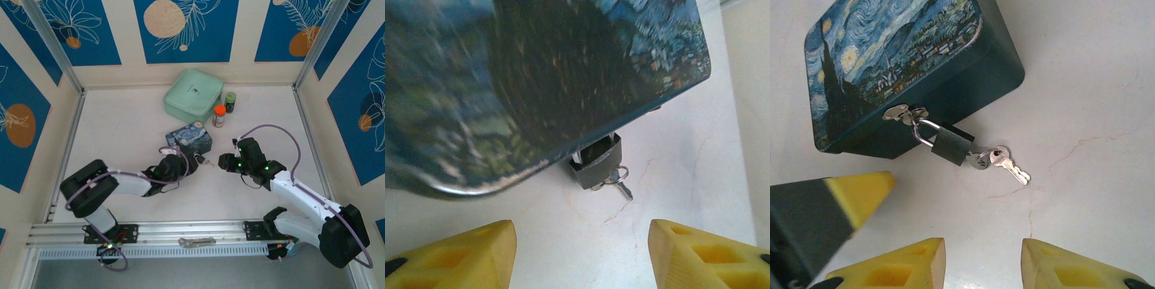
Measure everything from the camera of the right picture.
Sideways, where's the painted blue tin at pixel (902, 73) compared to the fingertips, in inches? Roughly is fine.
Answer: 2 inches left
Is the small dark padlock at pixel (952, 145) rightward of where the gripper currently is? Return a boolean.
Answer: False
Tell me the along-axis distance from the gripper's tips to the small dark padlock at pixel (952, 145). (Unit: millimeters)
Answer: 119 millimeters
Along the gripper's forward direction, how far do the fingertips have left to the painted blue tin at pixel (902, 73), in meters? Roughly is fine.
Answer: 0.11 meters
